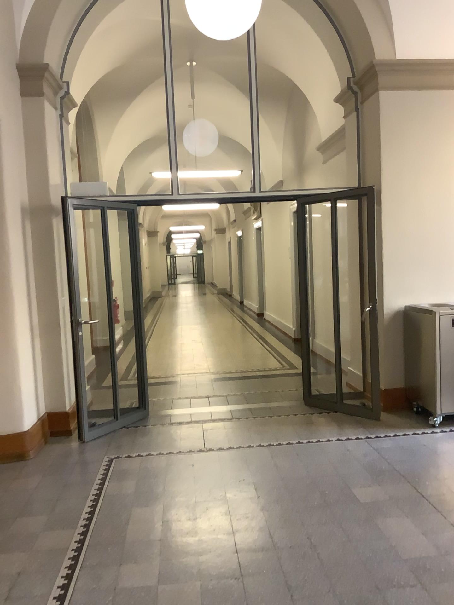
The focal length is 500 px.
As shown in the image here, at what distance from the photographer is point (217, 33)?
3.06m

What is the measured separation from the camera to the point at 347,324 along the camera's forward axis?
4742 millimetres

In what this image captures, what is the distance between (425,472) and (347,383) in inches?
57.3

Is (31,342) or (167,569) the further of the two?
(31,342)

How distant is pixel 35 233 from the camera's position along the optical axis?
431 cm

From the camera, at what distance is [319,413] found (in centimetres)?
474

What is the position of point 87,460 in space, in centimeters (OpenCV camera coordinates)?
(-107, 127, 389)

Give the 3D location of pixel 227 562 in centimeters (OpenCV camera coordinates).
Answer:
(0, 133, 251)

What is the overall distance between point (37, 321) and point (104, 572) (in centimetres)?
243

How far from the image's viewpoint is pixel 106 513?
3.07 metres

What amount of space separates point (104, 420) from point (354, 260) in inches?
108

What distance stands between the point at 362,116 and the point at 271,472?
3.41 metres

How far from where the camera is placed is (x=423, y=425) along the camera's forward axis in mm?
4406

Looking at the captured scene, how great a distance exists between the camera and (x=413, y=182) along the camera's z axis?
4750 millimetres

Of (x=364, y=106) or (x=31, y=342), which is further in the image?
(x=364, y=106)

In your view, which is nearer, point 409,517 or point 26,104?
point 409,517

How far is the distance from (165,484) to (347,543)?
4.30 ft

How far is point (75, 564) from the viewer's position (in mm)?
2555

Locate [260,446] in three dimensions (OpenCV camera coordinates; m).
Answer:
(0.27, 1.21, 4.03)

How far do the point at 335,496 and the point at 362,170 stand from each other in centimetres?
308

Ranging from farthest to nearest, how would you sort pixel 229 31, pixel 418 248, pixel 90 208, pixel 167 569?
1. pixel 418 248
2. pixel 90 208
3. pixel 229 31
4. pixel 167 569

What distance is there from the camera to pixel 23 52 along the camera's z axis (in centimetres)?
420

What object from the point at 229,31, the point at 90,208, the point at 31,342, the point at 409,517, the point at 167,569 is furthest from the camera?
the point at 90,208
